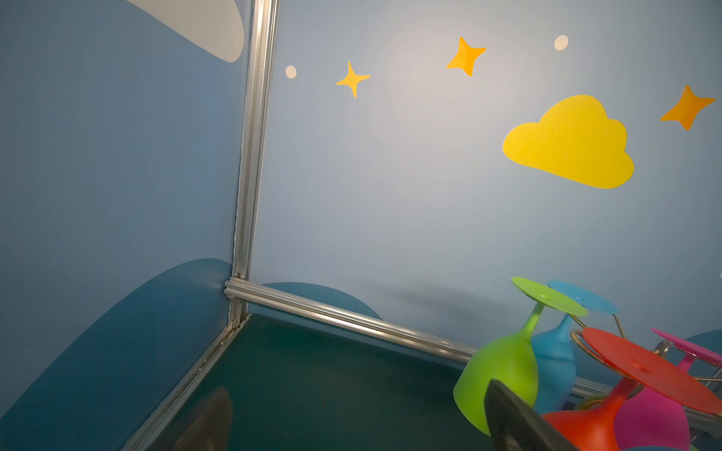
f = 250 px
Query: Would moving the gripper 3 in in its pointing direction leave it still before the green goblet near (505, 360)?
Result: Yep.
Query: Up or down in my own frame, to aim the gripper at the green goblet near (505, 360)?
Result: Down.
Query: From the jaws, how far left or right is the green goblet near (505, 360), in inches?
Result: 6.8 in right.
